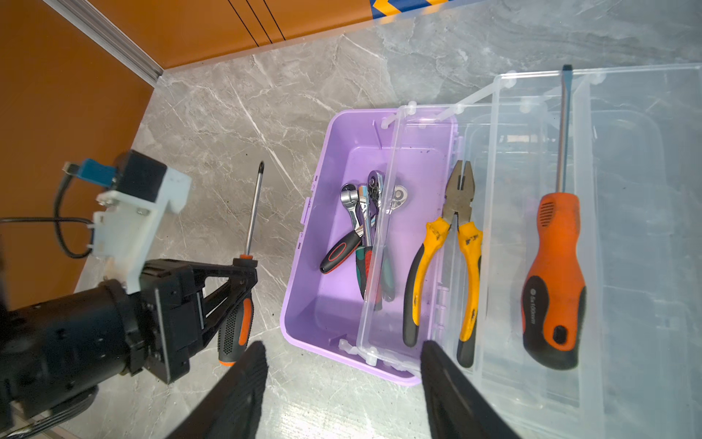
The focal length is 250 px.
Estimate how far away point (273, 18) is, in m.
0.519
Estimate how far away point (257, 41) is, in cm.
57.0
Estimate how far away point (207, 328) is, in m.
0.196
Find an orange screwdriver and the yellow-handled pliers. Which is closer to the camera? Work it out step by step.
Orange screwdriver: at (554, 285), depth: about 14.7 cm
Yellow-handled pliers: at (461, 185), depth: about 22.8 cm
Compare the depths: 14.7 < 22.8
Closer to the camera: orange screwdriver
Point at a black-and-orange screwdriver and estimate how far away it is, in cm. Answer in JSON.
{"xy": [235, 330], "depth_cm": 23.5}
